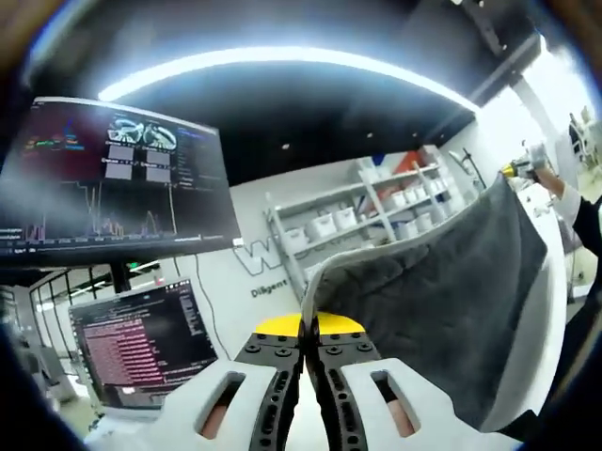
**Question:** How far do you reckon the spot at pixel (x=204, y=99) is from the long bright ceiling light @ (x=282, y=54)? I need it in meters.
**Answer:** Straight line: 0.890 meters.

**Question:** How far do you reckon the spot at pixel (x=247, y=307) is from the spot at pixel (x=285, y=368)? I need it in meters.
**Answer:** Straight line: 2.734 meters.

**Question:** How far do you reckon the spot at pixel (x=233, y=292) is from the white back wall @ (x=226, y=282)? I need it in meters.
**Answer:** Straight line: 0.172 meters.

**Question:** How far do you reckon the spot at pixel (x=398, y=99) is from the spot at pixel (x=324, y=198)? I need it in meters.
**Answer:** Straight line: 2.131 meters.

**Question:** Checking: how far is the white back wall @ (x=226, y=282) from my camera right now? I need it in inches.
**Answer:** It's 97.4 inches away.

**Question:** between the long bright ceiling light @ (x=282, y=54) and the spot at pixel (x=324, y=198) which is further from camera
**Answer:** The spot at pixel (x=324, y=198) sits farther back.

